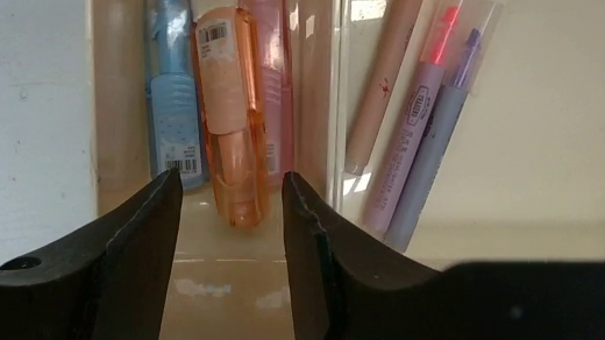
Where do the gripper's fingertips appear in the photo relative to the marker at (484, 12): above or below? below
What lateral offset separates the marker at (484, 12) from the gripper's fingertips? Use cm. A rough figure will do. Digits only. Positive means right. 11
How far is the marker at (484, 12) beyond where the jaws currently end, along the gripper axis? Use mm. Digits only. 86
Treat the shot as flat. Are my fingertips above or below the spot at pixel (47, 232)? above
